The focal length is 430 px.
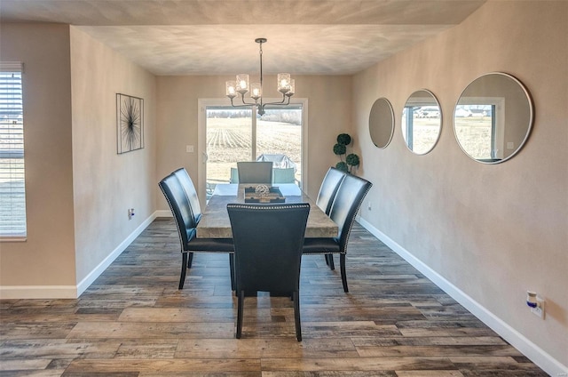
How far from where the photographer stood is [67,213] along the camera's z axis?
11.4ft

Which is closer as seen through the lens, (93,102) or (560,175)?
(560,175)

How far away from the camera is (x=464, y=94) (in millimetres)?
3281

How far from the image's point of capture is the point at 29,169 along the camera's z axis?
3412 millimetres

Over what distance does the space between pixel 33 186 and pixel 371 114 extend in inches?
159

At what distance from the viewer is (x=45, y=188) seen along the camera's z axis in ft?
11.3

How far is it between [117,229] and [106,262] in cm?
54

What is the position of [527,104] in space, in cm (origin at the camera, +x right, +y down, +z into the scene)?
(146, -50, 256)

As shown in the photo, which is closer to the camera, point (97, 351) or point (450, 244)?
point (97, 351)

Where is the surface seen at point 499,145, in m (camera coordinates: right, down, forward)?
(1.45, -0.29, 2.87)

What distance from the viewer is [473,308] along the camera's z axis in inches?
127

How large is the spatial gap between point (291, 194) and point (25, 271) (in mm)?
2445

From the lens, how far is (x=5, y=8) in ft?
9.56

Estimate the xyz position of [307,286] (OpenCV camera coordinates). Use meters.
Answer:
(0.21, 0.87, 3.77)

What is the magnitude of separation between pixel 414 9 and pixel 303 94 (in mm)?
3717

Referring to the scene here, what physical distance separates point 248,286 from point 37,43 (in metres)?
2.51

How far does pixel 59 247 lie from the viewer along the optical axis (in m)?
3.50

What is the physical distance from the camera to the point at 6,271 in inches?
137

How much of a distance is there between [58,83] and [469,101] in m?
3.19

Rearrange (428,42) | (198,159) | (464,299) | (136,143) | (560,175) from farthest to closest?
(198,159)
(136,143)
(428,42)
(464,299)
(560,175)

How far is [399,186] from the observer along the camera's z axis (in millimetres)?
4809

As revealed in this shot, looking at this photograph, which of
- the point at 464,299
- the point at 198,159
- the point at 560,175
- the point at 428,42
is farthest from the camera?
the point at 198,159
